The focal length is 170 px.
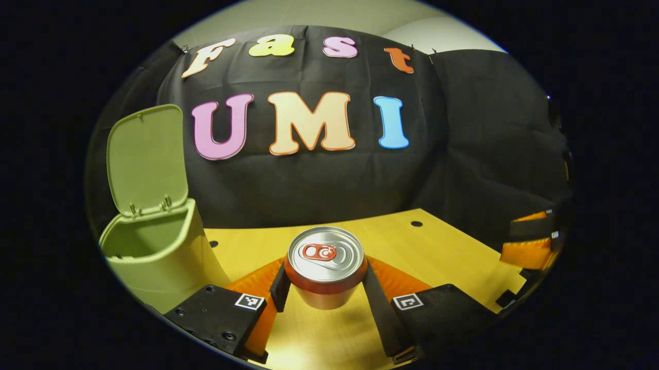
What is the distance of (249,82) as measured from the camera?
49.0cm

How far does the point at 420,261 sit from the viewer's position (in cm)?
36.2

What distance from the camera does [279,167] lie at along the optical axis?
605mm

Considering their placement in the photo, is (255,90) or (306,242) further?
(255,90)

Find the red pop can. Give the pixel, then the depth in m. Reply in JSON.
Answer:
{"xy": [325, 263], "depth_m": 0.102}

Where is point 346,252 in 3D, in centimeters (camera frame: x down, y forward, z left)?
(5.4, 11.0, -1.2)

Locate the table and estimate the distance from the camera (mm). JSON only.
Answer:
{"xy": [452, 257], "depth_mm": 342}

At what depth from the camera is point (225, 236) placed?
513mm

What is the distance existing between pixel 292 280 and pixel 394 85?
2.803 ft

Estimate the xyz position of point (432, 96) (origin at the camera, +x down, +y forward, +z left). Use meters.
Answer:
(-0.535, 0.595, -0.536)

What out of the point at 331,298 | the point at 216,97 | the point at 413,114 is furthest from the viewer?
the point at 413,114

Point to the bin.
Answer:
[155, 257]

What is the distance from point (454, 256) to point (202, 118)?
3.553ft

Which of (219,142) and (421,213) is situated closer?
(219,142)

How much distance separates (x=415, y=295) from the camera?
0.061 m

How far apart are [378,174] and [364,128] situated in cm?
23.2

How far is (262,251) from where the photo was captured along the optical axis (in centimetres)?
44.6

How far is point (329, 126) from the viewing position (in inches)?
23.87

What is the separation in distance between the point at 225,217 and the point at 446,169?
1.099m

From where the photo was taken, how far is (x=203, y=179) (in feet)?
1.758
